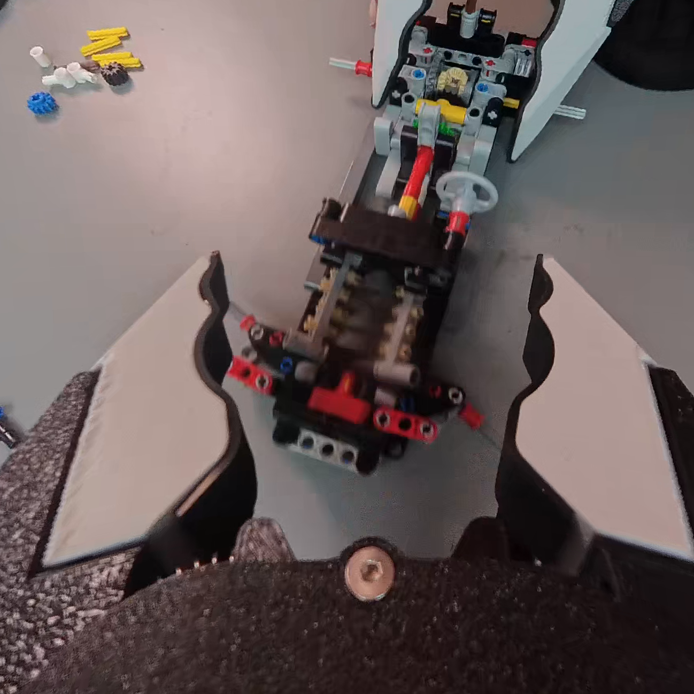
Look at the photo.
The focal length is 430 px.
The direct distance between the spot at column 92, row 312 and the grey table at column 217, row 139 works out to 11.0 cm.
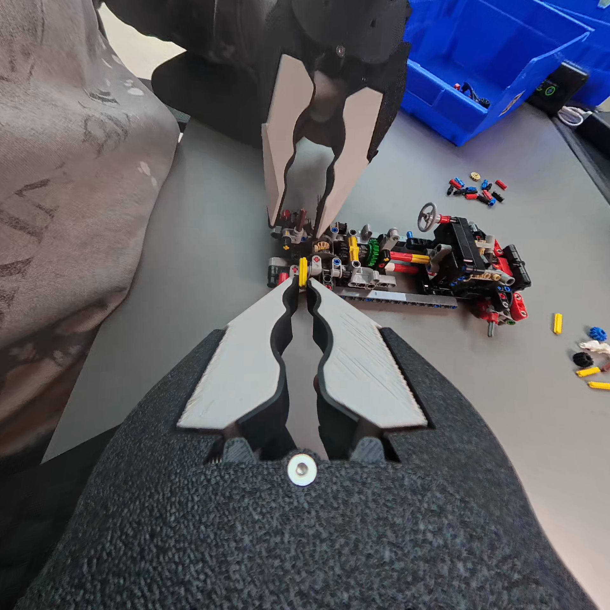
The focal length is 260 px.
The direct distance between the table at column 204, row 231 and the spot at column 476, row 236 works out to 23.8 cm.
